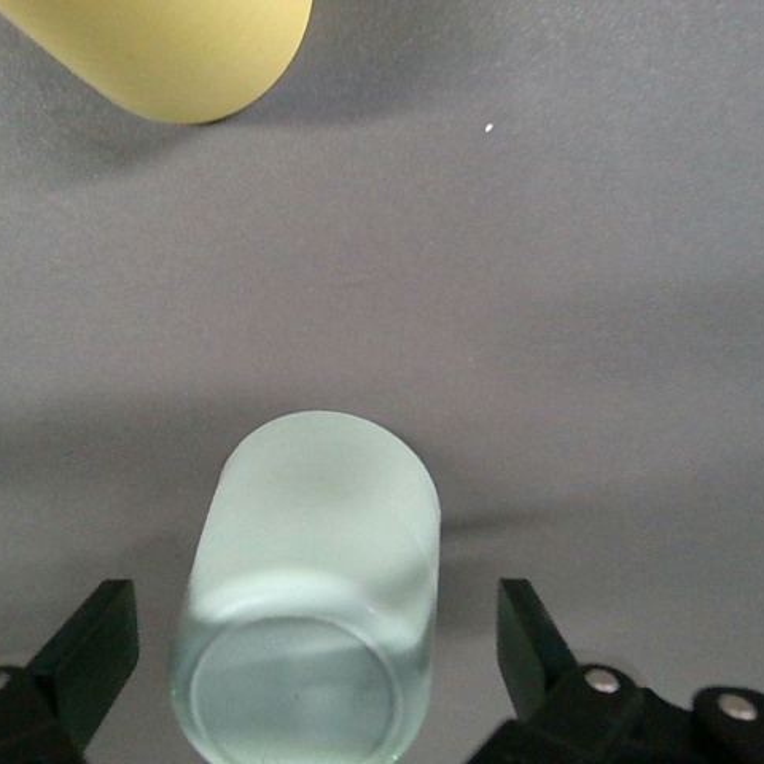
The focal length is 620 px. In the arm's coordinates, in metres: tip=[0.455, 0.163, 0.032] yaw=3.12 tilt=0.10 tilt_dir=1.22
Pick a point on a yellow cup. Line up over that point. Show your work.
Yellow cup: pixel (187, 62)
Spot straight below the gripper: (304, 608)
Gap right in the picture ≈ -0.025 m
Gap up in the picture ≈ 0.135 m
Picture right, in the arm's axes = (cos(yaw), sin(yaw)) = (cos(3.12), sin(3.12)) = (-1.000, 0.022)
Picture up, in the arm's axes = (-sin(yaw), cos(yaw)) = (-0.022, -1.000)
Move = gap right × picture right + gap up × picture up = -0.025 × (-1.000, 0.022) + 0.135 × (-0.022, -1.000) = (0.022, -0.136) m
Target = tip + move = (0.455, 0.163) + (0.022, -0.136) = (0.477, 0.027) m
Length of the move = √(0.022² + (-0.136)²) = 0.138 m
Already lined up (within 0.02 m)? 0.138 ≥ 0.02, so no
